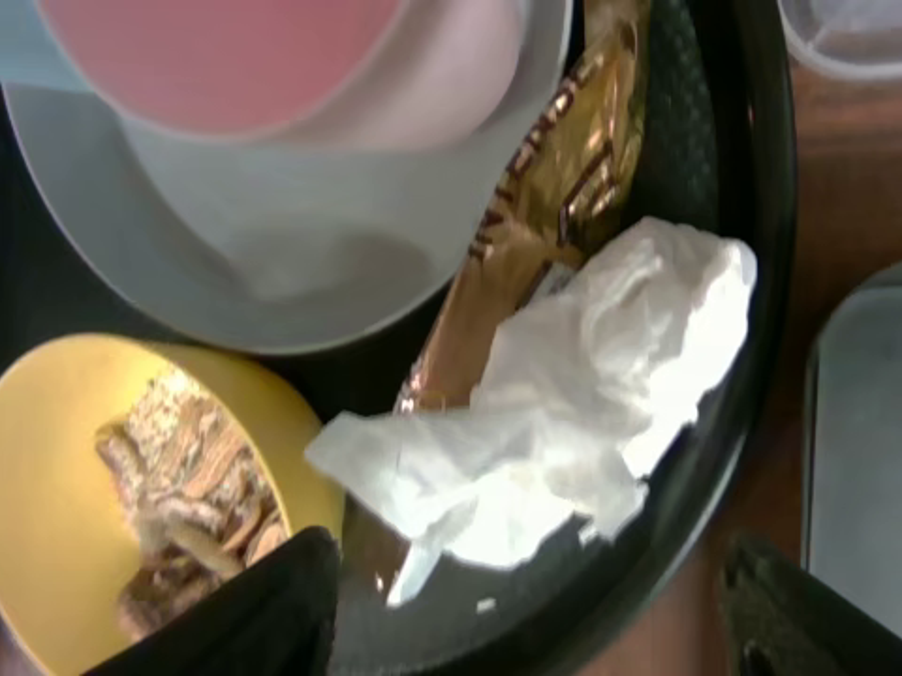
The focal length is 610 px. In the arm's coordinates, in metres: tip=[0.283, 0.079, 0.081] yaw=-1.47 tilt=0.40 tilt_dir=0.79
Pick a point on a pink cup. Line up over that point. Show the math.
Pink cup: pixel (235, 72)
Where the gripper would land: (569, 481)
Error right in the picture ≈ -0.049 m
Error up in the picture ≈ 0.077 m
Picture right, in the arm's axes = (cos(yaw), sin(yaw)) = (cos(-1.47), sin(-1.47)) = (0.101, -0.995)
Picture up, in the arm's axes = (-sin(yaw), cos(yaw)) = (0.995, 0.101)
Move = error right × picture right + error up × picture up = -0.049 × (0.101, -0.995) + 0.077 × (0.995, 0.101) = (0.072, 0.057) m
Target = tip + move = (0.283, 0.079) + (0.072, 0.057) = (0.355, 0.136) m
Distance to move = √(0.072² + 0.057²) = 0.092 m
Already lined up (within 0.02 m)? 0.092 ≥ 0.02, so no
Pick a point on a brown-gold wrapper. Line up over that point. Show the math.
Brown-gold wrapper: pixel (553, 213)
Where the gripper would land: (569, 481)
Error right in the picture ≈ -0.010 m
Error up in the picture ≈ 0.058 m
Picture right, in the arm's axes = (cos(yaw), sin(yaw)) = (cos(-1.47), sin(-1.47)) = (0.101, -0.995)
Picture up, in the arm's axes = (-sin(yaw), cos(yaw)) = (0.995, 0.101)
Move = error right × picture right + error up × picture up = -0.010 × (0.101, -0.995) + 0.058 × (0.995, 0.101) = (0.057, 0.016) m
Target = tip + move = (0.283, 0.079) + (0.057, 0.016) = (0.340, 0.095) m
Distance to move = √(0.057² + 0.016²) = 0.059 m
Already lined up (within 0.02 m)? 0.059 ≥ 0.02, so no
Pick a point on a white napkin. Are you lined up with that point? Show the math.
White napkin: pixel (478, 476)
Where the gripper would land: (569, 481)
Error right in the picture ≈ -0.018 m
Error up in the picture ≈ 0.002 m
Picture right, in the arm's axes = (cos(yaw), sin(yaw)) = (cos(-1.47), sin(-1.47)) = (0.101, -0.995)
Picture up, in the arm's axes = (-sin(yaw), cos(yaw)) = (0.995, 0.101)
Move = error right × picture right + error up × picture up = -0.018 × (0.101, -0.995) + 0.002 × (0.995, 0.101) = (0.000, 0.018) m
Target = tip + move = (0.283, 0.079) + (0.000, 0.018) = (0.283, 0.097) m
Distance to move = √(0.000² + 0.018²) = 0.018 m
Lined up (within 0.02 m)? 0.018 < 0.02, so yes
